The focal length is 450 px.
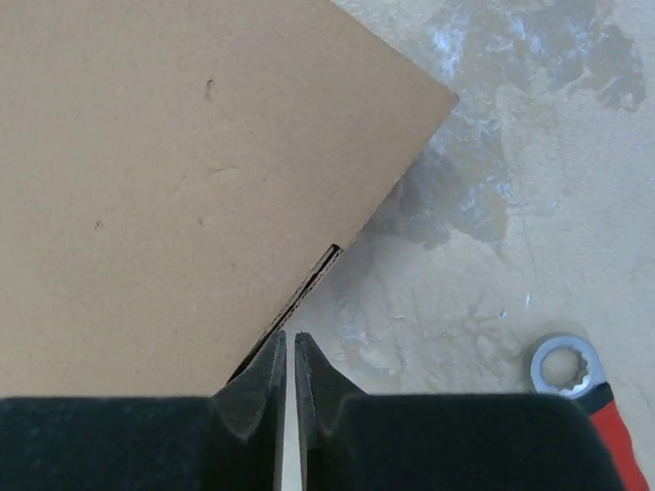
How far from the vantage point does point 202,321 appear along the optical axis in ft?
0.47

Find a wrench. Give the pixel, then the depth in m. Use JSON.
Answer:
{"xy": [607, 419], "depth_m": 0.201}

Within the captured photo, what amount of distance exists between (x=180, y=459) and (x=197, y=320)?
11.7 centimetres

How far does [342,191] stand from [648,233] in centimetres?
15.7

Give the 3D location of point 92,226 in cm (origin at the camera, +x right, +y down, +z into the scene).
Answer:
(-7.8, -0.6, 14.2)

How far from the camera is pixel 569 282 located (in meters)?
0.21

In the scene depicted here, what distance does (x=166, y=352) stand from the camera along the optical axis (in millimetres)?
143

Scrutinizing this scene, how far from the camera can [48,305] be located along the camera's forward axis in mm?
143

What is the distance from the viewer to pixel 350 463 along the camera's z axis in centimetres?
3.3

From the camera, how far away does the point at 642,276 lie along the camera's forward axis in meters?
0.21

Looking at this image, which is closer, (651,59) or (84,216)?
(84,216)

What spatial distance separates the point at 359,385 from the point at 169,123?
14.4 cm

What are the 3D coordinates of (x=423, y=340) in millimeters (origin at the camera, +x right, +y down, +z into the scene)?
(44, 44, 211)

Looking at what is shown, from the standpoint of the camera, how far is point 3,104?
139mm

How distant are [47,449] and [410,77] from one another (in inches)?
5.34

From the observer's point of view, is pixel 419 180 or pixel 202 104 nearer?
pixel 202 104

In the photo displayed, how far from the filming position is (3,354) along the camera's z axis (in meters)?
0.15
